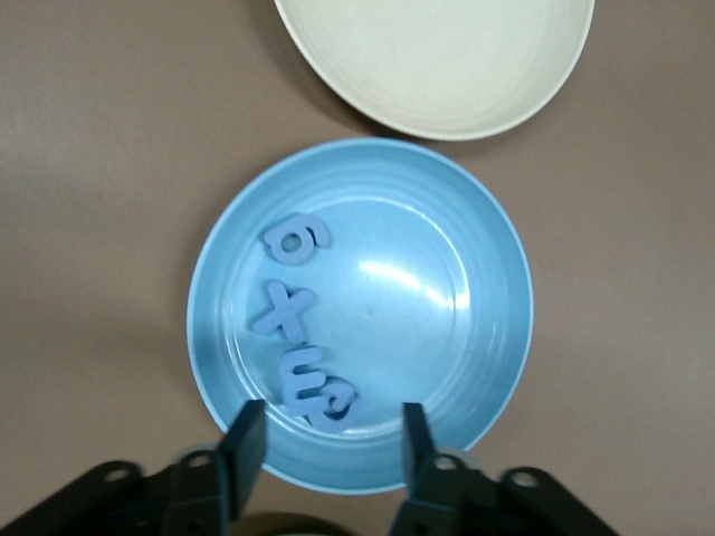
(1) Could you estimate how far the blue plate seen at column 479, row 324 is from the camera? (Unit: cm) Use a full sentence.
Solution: From the lens, the blue plate seen at column 479, row 324 is about 27.4 centimetres away.
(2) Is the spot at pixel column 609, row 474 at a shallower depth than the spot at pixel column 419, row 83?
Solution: No
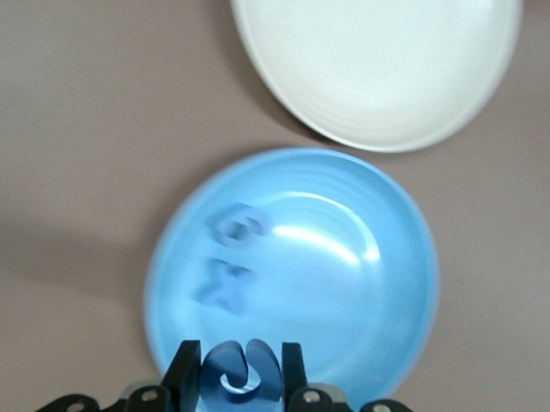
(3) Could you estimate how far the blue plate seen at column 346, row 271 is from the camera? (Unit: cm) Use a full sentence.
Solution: From the lens, the blue plate seen at column 346, row 271 is about 29.1 centimetres away.
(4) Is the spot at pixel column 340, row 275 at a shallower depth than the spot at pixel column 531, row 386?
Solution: Yes
